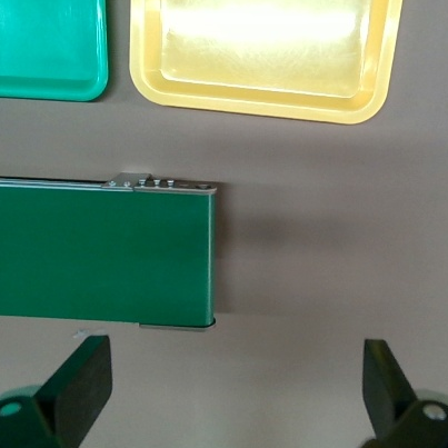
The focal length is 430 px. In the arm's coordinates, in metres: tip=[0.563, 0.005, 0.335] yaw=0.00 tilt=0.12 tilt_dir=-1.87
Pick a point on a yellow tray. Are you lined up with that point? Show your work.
Yellow tray: pixel (262, 19)
Spot straight below the gripper: (267, 176)
Error right in the picture: about -0.004 m
Error up in the picture: about 0.169 m
Picture right, in the arm's axes = (cos(yaw), sin(yaw)) = (cos(0.00), sin(0.00)) = (1.000, 0.000)
Picture up, in the arm's axes = (-sin(yaw), cos(yaw)) = (0.000, 1.000)
Move = error right * picture right + error up * picture up = -0.004 * (1.000, 0.000) + 0.169 * (0.000, 1.000) = (-0.004, 0.169) m
Goal = tip + move = (0.563, 0.005) + (-0.004, 0.169) = (0.559, 0.174) m
Distance to move = sqrt((-0.004)^2 + 0.169^2) = 0.169 m
Lined up (within 0.02 m)? 0.169 >= 0.02, so no
